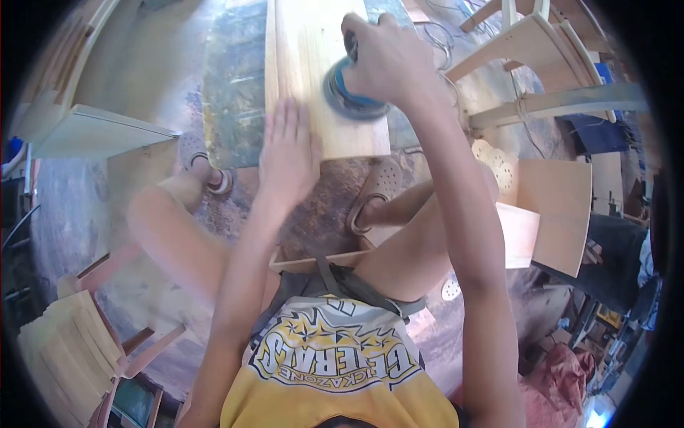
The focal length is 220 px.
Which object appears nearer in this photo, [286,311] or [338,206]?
[286,311]

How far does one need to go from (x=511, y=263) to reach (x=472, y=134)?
1.713 ft

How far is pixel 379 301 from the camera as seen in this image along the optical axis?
414 millimetres

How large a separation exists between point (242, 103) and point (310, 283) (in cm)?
39.3

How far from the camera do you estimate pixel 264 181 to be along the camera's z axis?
294 mm

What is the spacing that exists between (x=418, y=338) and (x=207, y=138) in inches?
42.08

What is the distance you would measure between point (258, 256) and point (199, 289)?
12.1 cm

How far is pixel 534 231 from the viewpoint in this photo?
0.523m

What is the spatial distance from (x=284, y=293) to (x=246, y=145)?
29.6 centimetres

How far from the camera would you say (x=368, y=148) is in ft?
1.097

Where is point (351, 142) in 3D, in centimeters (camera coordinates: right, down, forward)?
(2.9, -13.1, 33.1)

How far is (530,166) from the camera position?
2.001ft

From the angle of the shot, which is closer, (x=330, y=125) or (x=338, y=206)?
(x=330, y=125)

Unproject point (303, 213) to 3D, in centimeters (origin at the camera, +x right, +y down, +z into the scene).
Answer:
(-9.9, -3.9, 72.4)

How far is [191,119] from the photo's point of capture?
23.73 inches

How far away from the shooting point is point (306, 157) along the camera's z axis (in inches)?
11.79

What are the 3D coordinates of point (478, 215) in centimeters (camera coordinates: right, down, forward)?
(14.8, -0.9, 18.9)

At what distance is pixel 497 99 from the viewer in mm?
700

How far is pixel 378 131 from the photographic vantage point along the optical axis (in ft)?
1.078

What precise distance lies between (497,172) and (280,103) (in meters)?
0.724
